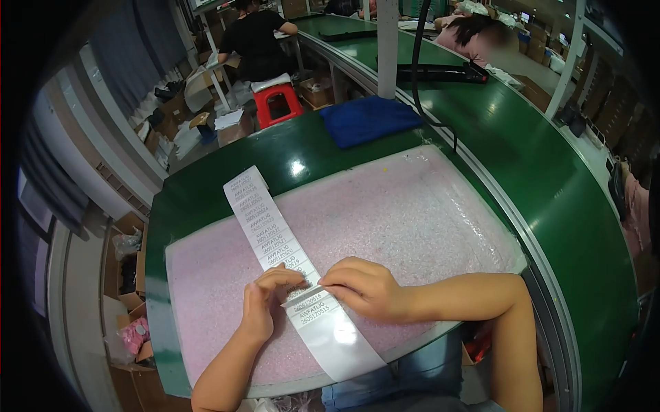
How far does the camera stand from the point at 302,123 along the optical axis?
0.53m

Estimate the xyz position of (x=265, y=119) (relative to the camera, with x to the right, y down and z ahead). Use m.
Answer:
(-0.648, -0.734, 1.582)

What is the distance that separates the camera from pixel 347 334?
25.4cm

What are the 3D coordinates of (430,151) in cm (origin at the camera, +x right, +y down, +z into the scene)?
(19.3, -12.5, 43.1)

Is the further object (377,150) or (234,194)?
(377,150)

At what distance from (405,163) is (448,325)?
30.8 cm

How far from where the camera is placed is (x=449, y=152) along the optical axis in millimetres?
435

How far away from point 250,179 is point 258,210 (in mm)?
64

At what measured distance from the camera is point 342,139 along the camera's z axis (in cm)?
46.0

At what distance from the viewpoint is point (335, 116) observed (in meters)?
0.50

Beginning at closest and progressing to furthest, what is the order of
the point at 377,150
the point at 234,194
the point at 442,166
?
the point at 234,194 < the point at 442,166 < the point at 377,150

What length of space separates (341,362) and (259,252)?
0.717 ft

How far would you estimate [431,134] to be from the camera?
1.562 ft

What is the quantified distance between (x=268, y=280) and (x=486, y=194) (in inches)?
16.86

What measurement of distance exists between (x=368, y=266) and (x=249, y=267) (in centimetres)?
21.7

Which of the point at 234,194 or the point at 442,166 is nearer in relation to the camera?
the point at 234,194

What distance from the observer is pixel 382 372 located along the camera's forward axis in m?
0.42

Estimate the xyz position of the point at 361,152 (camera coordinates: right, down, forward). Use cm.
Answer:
(4.0, -11.9, 45.1)

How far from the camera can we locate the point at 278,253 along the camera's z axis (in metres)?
0.33

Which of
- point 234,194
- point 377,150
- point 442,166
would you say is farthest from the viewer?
point 377,150

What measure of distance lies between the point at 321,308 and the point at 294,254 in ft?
0.32

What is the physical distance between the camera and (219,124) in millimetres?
1581
